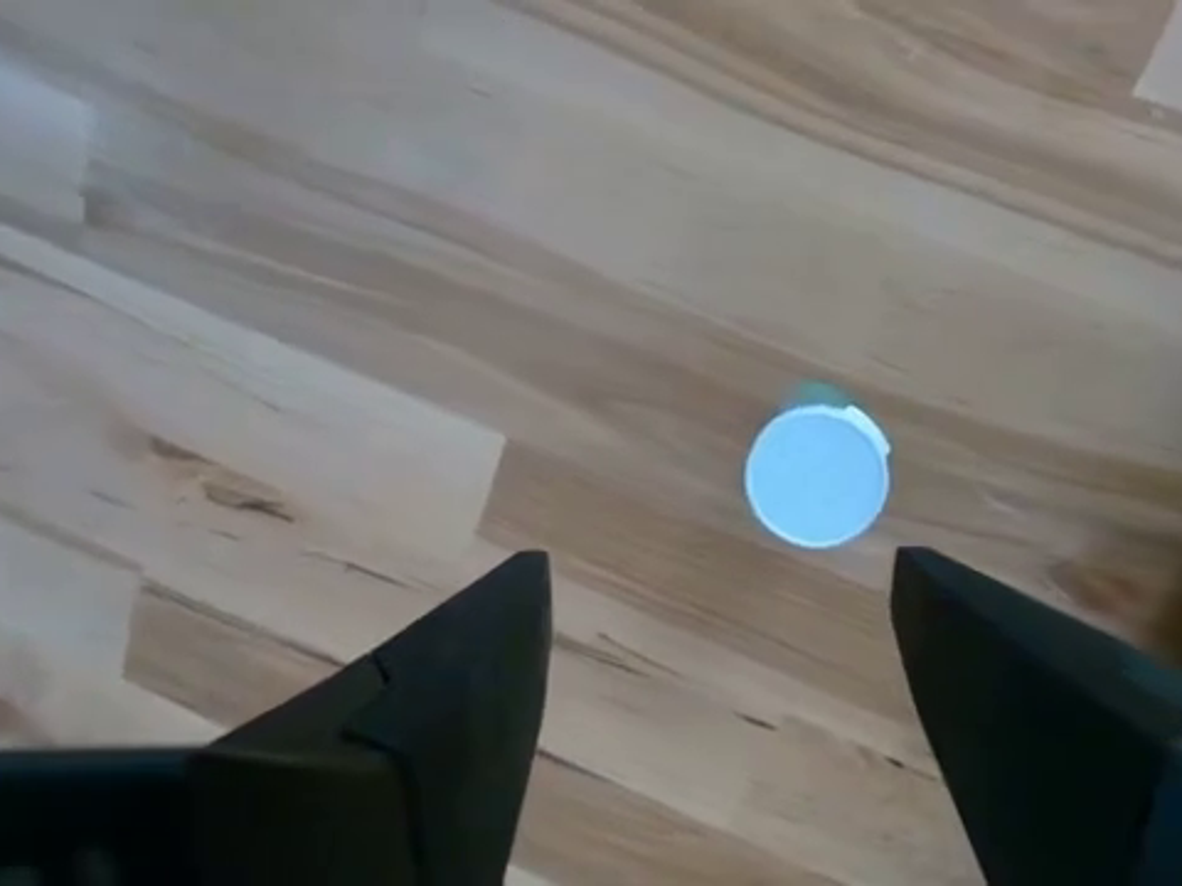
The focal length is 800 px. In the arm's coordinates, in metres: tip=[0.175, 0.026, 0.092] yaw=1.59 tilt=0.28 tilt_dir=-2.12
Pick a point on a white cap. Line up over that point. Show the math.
White cap: pixel (821, 451)
Going straight down, the gripper lands at: (771, 495)
Offset right in the picture ≈ 0.009 m
Offset up in the picture ≈ 0.009 m
Picture right, in the arm's axes = (cos(yaw), sin(yaw)) = (cos(1.59), sin(1.59)) = (-0.019, 1.000)
Picture up, in the arm's axes = (-sin(yaw), cos(yaw)) = (-1.000, -0.019)
Move = offset right * picture right + offset up * picture up = 0.009 * (-0.019, 1.000) + 0.009 * (-1.000, -0.019) = (-0.009, 0.009) m
Target = tip + move = (0.175, 0.026) + (-0.009, 0.009) = (0.166, 0.035) m
Distance to move = sqrt((-0.009)^2 + 0.009^2) = 0.013 m
Lined up to begin with (within 0.02 m)? 0.013 < 0.02, so yes
